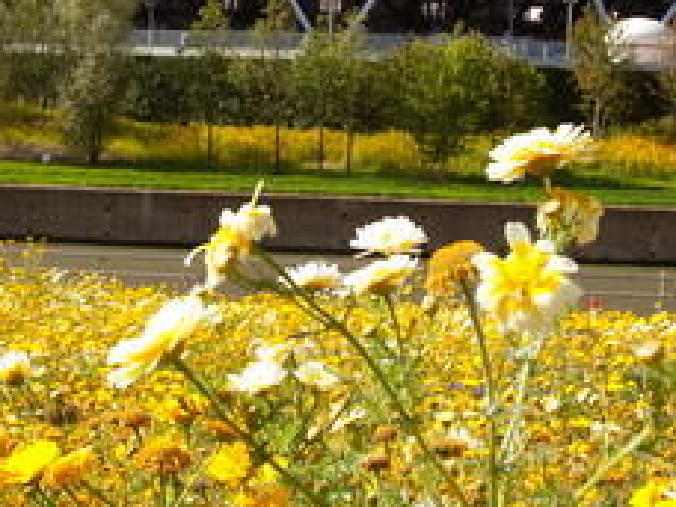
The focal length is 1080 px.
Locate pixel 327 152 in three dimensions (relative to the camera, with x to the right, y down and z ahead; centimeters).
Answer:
(-31, -274, 2894)

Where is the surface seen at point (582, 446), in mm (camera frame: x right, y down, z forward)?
(680, 532, 3110)

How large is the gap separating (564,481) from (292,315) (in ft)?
11.6

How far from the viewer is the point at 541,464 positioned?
299cm

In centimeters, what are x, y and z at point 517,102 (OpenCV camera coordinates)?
(436, -374, 2652)

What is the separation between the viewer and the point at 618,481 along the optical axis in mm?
2846

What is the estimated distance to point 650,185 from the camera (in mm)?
25141

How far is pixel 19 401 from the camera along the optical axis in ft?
10.6

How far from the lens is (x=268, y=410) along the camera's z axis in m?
1.88

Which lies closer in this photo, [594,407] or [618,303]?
[594,407]

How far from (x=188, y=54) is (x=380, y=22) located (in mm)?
18588

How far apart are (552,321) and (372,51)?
31.8 m

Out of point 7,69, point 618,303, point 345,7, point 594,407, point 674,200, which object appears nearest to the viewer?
point 594,407

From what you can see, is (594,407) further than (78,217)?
No

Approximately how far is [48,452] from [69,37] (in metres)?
27.7

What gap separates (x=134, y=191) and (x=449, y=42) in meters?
13.5

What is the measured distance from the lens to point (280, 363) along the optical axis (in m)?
1.75

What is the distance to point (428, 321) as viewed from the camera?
2515mm

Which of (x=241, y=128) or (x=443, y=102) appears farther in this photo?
(x=241, y=128)

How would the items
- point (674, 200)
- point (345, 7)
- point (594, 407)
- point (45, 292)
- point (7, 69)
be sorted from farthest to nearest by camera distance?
point (345, 7) → point (7, 69) → point (674, 200) → point (45, 292) → point (594, 407)

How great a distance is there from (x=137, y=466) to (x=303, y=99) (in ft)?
82.7

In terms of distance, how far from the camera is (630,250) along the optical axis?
54.6 feet

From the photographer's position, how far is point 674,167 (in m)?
28.1
